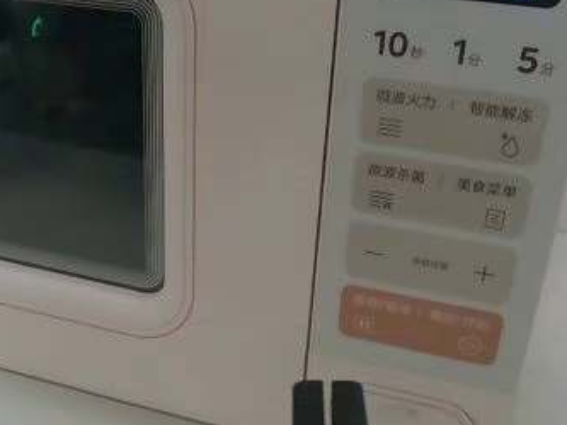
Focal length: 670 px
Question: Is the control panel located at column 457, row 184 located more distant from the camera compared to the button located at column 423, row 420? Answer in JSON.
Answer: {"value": false}

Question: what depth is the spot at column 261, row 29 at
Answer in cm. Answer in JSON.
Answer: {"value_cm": 21.7}

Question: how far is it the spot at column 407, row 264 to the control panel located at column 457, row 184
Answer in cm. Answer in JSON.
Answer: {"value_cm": 3.5}

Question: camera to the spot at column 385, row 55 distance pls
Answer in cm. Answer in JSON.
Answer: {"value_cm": 20.9}

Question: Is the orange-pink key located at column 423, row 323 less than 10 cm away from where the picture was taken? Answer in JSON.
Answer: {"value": false}

